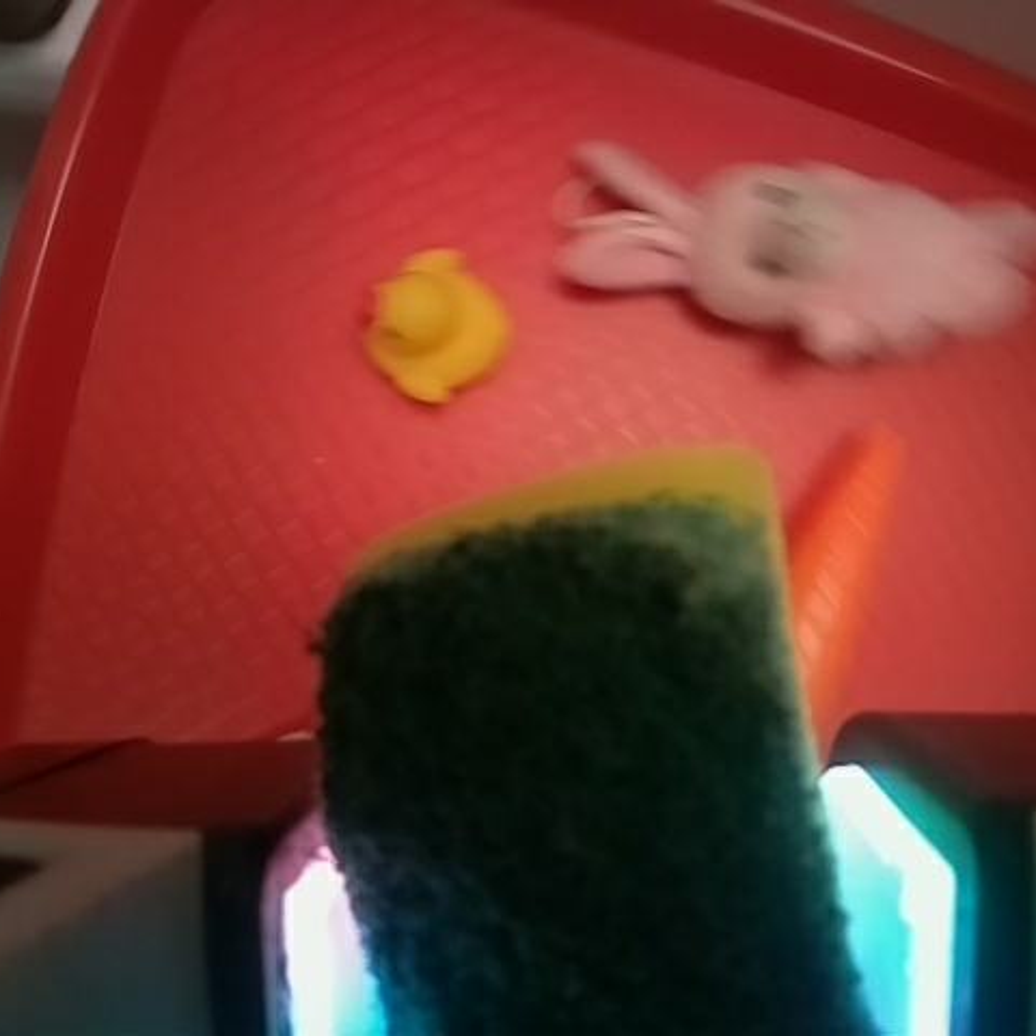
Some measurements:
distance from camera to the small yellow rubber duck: 172 millimeters
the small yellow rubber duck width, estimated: 33 millimeters
